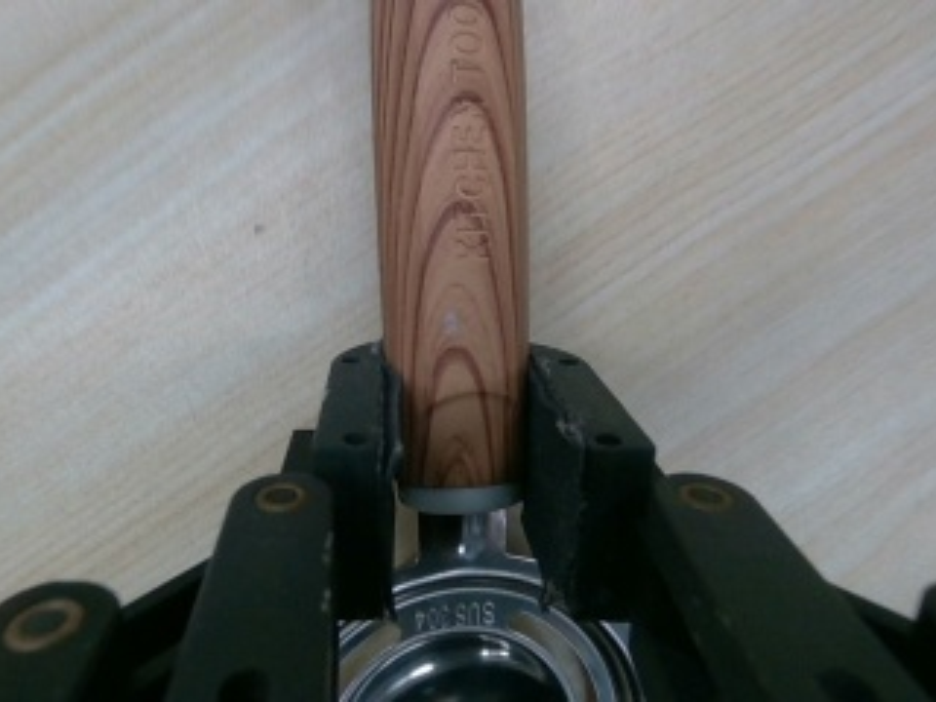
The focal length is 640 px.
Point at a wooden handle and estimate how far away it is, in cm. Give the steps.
Location: (448, 188)
Edges: (378, 245), (524, 242)
Apparent span = sqrt((524 - 378)**2 + (245 - 242)**2) = 146 px
Physical span ~ 2.1 cm
Depth = focal length * physical span / apparent span = 640 * 2.1 / 146 = 9.2 cm
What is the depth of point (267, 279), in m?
0.122
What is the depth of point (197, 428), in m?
0.123
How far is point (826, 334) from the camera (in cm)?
13.1
